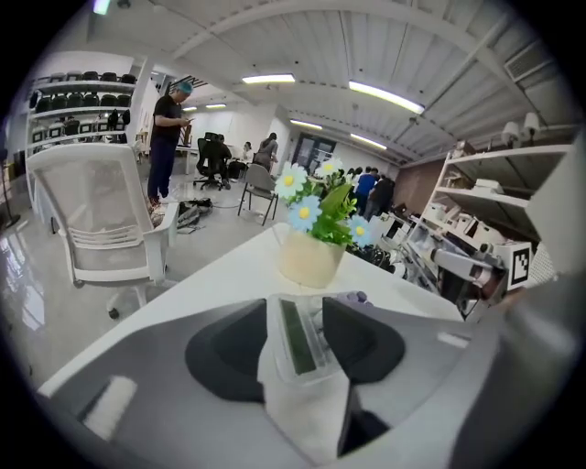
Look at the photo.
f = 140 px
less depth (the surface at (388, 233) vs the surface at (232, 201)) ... surface at (232, 201)
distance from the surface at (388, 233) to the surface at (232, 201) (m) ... 3.34
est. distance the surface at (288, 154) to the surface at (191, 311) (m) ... 5.91
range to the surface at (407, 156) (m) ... 3.48
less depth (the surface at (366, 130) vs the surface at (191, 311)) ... surface at (191, 311)
